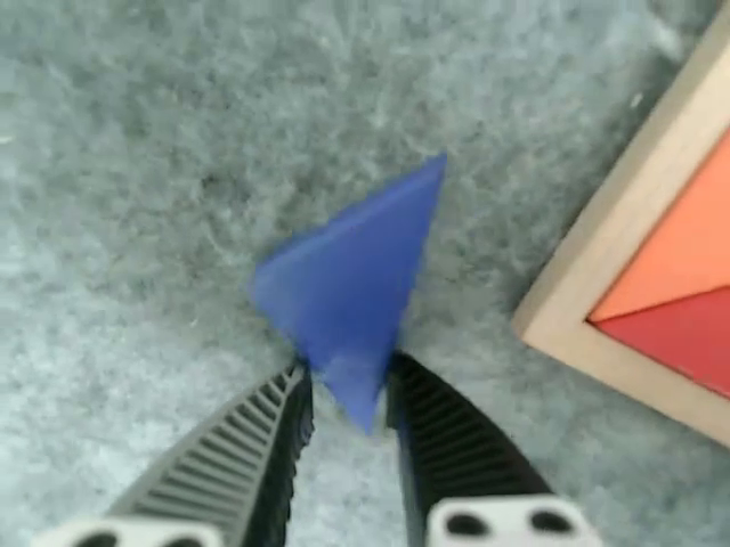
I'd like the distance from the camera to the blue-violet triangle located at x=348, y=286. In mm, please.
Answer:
105 millimeters
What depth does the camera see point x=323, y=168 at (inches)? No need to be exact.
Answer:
4 inches
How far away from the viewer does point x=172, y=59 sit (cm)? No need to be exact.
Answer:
9 centimeters
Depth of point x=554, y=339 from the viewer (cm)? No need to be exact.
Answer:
11 centimeters
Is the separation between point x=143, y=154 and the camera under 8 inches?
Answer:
yes
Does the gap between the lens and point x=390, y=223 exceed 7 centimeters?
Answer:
yes
